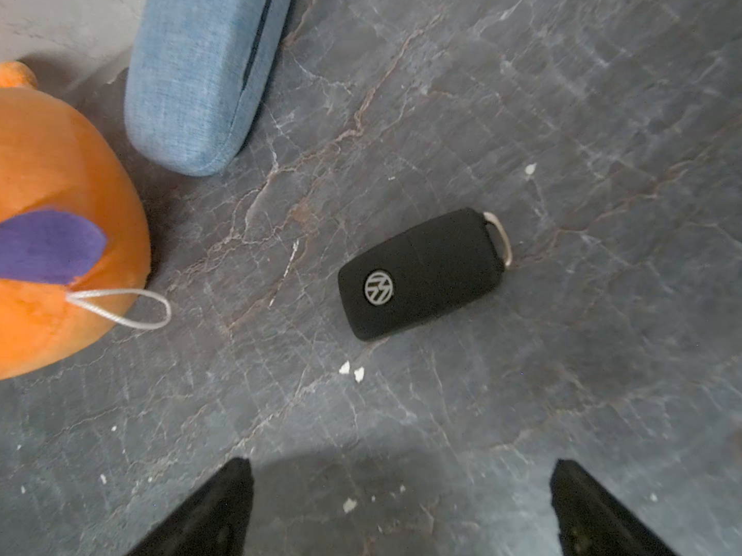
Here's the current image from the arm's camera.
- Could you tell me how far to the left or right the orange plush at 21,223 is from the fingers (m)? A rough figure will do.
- 0.13 m left
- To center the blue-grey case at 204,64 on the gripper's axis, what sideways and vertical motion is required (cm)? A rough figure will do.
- 9 cm left, then 10 cm up
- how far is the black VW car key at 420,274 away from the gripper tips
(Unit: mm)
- 63 mm
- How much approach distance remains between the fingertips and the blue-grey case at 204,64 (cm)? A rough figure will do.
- 11 cm
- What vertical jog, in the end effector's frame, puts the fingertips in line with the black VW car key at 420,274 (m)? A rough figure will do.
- 0.03 m up
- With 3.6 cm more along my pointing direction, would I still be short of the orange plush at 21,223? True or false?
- true
